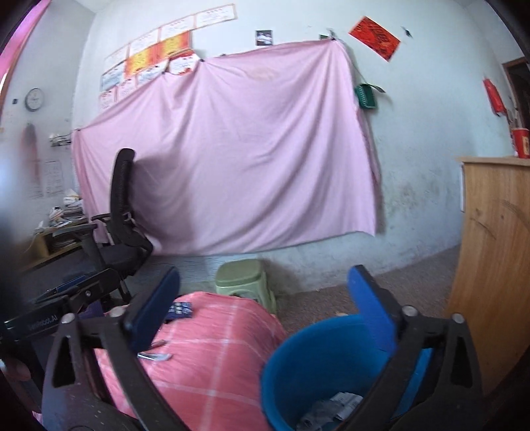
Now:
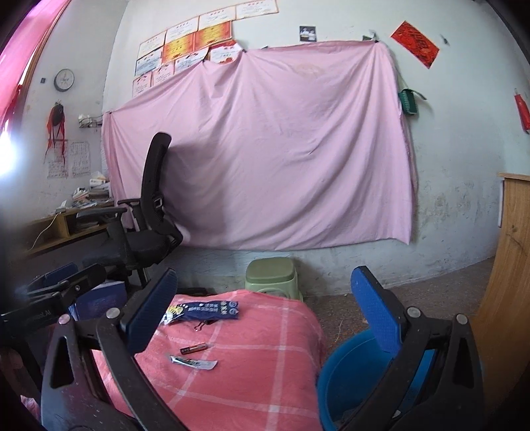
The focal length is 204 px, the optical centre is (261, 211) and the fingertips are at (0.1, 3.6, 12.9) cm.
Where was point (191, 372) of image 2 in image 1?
[150, 363]
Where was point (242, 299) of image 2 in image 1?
[196, 300]
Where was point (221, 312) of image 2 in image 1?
[177, 312]
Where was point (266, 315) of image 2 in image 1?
[215, 313]
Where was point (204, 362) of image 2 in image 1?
[161, 355]
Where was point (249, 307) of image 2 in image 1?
[202, 307]
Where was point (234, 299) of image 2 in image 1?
[189, 300]
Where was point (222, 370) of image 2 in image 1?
[175, 362]
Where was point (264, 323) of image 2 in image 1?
[213, 320]
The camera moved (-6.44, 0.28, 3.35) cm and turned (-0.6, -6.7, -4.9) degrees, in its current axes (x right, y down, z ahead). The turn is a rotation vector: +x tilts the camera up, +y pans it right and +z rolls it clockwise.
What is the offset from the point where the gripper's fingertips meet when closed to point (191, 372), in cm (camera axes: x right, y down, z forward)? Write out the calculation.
In image 1: (150, 363)
Lens distortion: too large to triangulate
Depth by eye ~ 17.9 cm
Right of the camera ~ -8.6 cm
Down from the camera ~ 19.6 cm
From the fingertips = (right, down, depth) - fingertips = (-8.6, 19.6, 17.9) - (0.1, 3.6, 12.9) = (-8.7, 16.0, 5.0) cm
Would closing now pinch that exact spot? no
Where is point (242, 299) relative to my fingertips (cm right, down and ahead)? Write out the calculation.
In image 1: (196, 300)
Lens distortion: too large to triangulate
Depth by eye ~ 33.9 cm
Right of the camera ~ -3.4 cm
Down from the camera ~ 15.8 cm
From the fingertips = (right, down, depth) - fingertips = (-3.4, 15.8, 33.9) - (0.1, 3.6, 12.9) = (-3.5, 12.2, 21.0) cm
Would closing now pinch that exact spot? no
